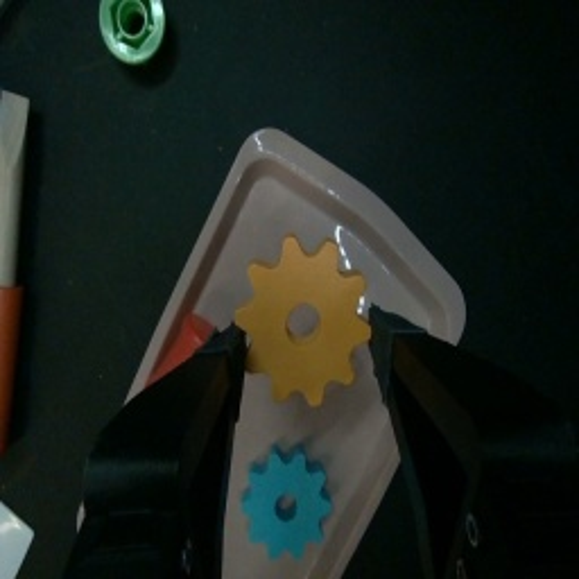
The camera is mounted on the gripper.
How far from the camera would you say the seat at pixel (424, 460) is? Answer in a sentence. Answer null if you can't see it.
null
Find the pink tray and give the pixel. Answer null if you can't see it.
(396, 261)
